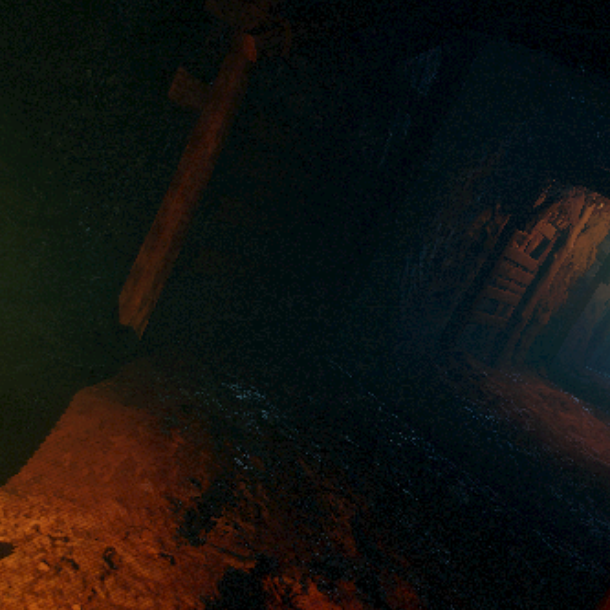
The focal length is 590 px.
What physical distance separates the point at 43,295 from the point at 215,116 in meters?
2.23

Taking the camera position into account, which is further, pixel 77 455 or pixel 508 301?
pixel 508 301

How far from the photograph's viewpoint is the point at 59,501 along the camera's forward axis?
351cm

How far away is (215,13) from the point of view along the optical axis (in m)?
4.53

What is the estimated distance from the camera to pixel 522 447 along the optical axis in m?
7.84

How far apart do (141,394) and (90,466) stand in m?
0.96

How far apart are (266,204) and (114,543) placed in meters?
3.89

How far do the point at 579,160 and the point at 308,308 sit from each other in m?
4.87

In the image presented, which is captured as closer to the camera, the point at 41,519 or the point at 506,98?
the point at 41,519

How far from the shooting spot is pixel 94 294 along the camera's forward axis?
5.99 meters

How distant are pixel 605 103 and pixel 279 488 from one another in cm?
636

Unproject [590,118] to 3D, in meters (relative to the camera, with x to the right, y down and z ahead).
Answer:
(4.14, -2.70, 8.08)

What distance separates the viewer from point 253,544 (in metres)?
3.69

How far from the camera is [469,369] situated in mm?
10865

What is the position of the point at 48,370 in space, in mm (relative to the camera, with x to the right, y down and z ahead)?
(-1862, 494, 4603)

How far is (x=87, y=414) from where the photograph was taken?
4.19 m

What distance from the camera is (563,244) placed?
11.2m

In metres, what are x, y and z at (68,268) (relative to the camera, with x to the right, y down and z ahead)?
(-2.05, -0.32, 5.51)

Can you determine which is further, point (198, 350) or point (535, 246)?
point (535, 246)

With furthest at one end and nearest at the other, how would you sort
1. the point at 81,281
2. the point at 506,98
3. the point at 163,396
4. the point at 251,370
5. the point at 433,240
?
the point at 433,240, the point at 506,98, the point at 251,370, the point at 81,281, the point at 163,396

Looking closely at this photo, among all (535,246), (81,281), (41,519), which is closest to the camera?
(41,519)

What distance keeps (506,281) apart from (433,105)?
206 inches

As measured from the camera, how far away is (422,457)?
6.04 metres
